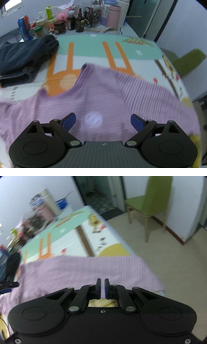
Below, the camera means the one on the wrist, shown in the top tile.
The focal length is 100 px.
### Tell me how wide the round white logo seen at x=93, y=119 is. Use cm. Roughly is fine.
4 cm

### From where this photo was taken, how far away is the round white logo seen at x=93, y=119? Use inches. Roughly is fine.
9 in

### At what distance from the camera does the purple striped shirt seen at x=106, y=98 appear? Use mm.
250 mm

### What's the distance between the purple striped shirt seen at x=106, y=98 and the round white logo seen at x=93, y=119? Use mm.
64 mm

